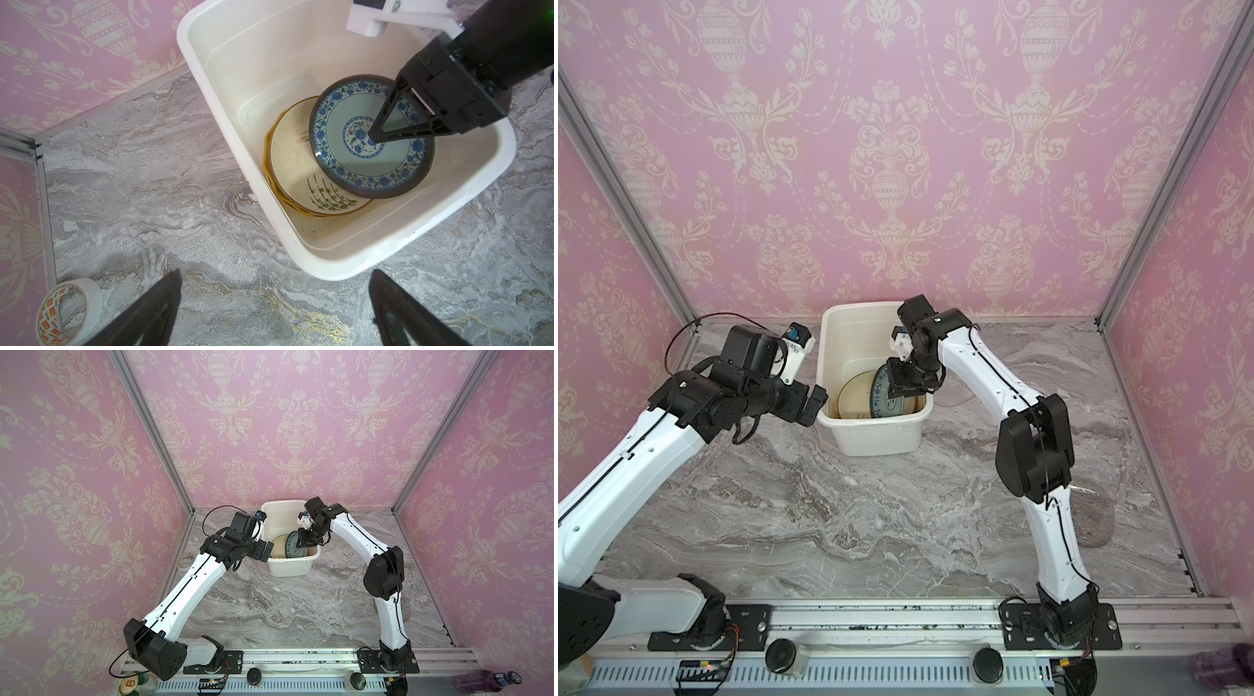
Determine whether the gripper is lined up with the blue-patterned plate at pixel [338, 150] to a tolerance of 4 cm.
no

how far do I still have to push forward to be even with the blue-patterned plate at pixel [338, 150]
[centimeters] Number only.
17.1

